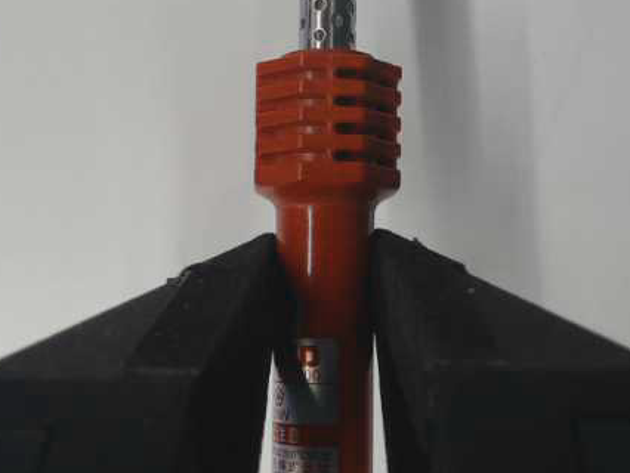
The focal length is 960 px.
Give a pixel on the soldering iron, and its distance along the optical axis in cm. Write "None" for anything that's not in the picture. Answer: (327, 133), 15 centimeters
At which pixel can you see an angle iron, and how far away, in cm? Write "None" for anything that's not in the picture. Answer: None
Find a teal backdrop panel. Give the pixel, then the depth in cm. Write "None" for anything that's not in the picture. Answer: None
